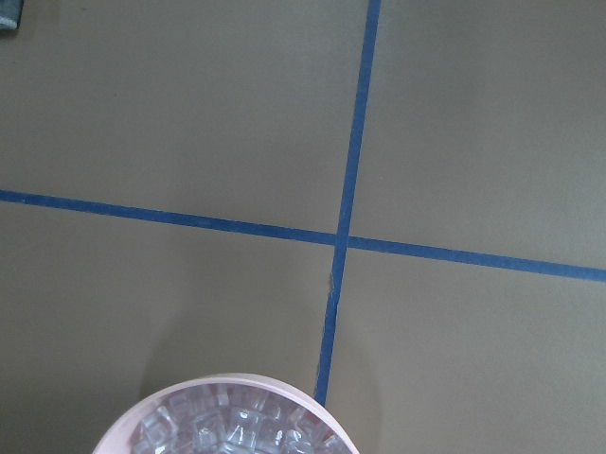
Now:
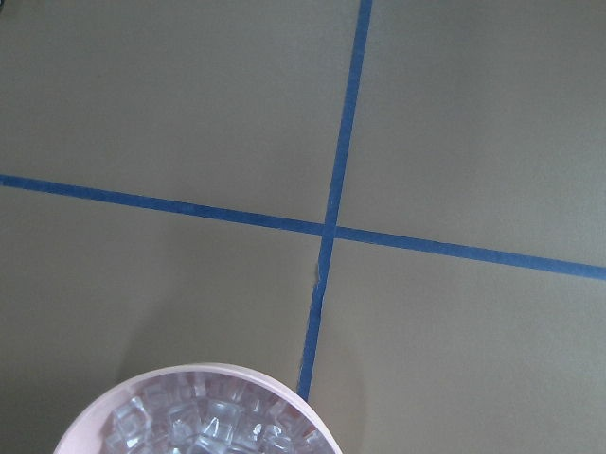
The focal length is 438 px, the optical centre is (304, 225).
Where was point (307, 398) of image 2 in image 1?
[324, 403]
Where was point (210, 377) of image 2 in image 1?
[232, 387]
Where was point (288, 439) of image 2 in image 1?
[308, 444]
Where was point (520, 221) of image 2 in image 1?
[528, 227]
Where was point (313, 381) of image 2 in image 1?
[330, 387]
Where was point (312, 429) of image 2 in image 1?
[331, 434]
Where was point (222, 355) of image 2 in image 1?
[242, 363]
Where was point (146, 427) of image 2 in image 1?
[172, 435]
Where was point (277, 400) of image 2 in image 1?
[297, 407]
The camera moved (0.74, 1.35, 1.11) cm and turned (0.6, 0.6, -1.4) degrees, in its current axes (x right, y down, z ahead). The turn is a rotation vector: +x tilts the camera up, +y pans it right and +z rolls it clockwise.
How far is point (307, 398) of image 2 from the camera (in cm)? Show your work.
Same point in image 1: (324, 403)
Lens distortion: small
Without the rotation = (324, 403) rotated by (-0.6, -0.6, 1.4) degrees = (315, 409)
Disparity in y = 409 - 398 = 11 px
Pixels from centre = 409 - 225 = 184 px
Depth = (focal length * move down - pixels from centre * move ahead) / disparity = (438 * 1.35 - 184 * 1.11) / 11 = (591.3 - 204.24) / 11 = 387.06 / 11 = 35.2 cm
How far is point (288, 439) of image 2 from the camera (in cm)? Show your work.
Same point in image 1: (308, 444)
Lens distortion: small
Without the rotation = (308, 444) rotated by (-0.6, -0.6, 1.4) degrees = (298, 450)
Disparity in y = 450 - 439 = 11 px
Pixels from centre = 450 - 225 = 225 px
Depth = (focal length * move down - pixels from centre * move ahead) / disparity = (438 * 1.35 - 225 * 1.11) / 11 = (591.3 - 249.75) / 11 = 341.55 / 11 = 31.1 cm
